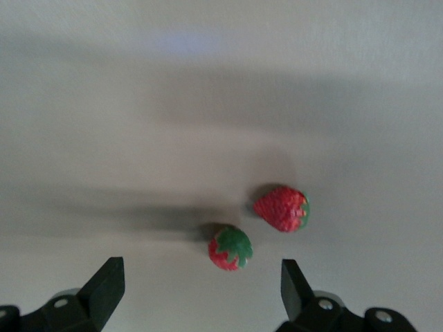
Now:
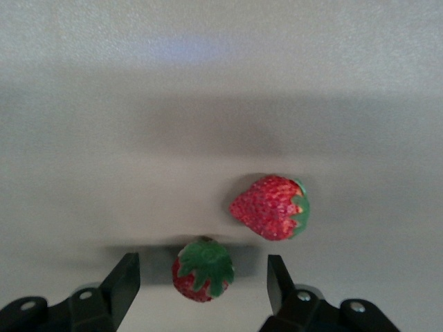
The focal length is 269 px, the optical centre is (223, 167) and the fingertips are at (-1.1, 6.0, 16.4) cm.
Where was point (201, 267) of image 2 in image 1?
[232, 248]
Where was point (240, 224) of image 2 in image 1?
[260, 218]
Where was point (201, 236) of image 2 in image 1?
[229, 225]
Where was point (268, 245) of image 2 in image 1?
[279, 235]
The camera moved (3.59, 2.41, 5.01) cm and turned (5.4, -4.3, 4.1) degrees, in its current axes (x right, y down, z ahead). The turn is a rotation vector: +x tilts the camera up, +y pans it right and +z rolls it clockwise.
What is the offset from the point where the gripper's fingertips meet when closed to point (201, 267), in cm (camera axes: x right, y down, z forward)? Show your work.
Match in image 1: (232, 248)
Lens distortion: small
Corrected for the turn = (232, 248) rotated by (-5.4, 4.3, -4.1) degrees = (260, 276)
Parallax in x = 260 - 201 = 59 px
Pixels from centre = 260 - 223 = 37 px
Depth = (focal length · move right - pixels from centre · move ahead) / parallax = (269 · 3.59 - 37 · 5.01) / 59 = (965.71 - 185.37) / 59 = 780.34 / 59 = 13.2 cm
Right of the camera = (x - centre x) · depth / focal length = (201 - 223) · 13.2 / 269 = -1.1 cm
Down from the camera = (y - centre y) · depth / focal length = (267 - 167) · 13.2 / 269 = 4.9 cm
Offset = (right, down, depth) - fingertips = (-1.1, 4.9, 13.2) - (-1.1, 6.0, 16.4) = (0.0, -1.1, -3.2) cm
Between the fingers? maybe
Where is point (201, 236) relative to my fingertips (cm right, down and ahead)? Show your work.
Match in image 1: (229, 225)
Lens distortion: small
Corrected for the turn = (229, 225) rotated by (-5.4, 4.3, -4.1) degrees = (255, 251)
Parallax in x = 255 - 201 = 54 px
Pixels from centre = 255 - 223 = 32 px
Depth = (focal length · move right - pixels from centre · move ahead) / parallax = (269 · 3.59 - 32 · 5.01) / 54 = (965.71 - 160.32) / 54 = 805.39 / 54 = 14.9 cm
Right of the camera = (x - centre x) · depth / focal length = (201 - 223) · 14.9 / 269 = -1.2 cm
Down from the camera = (y - centre y) · depth / focal length = (236 - 167) · 14.9 / 269 = 3.8 cm
Offset = (right, down, depth) - fingertips = (-1.2, 3.8, 14.9) - (-1.1, 6.0, 16.4) = (-0.1, -2.2, -1.5) cm
Between the fingers? no
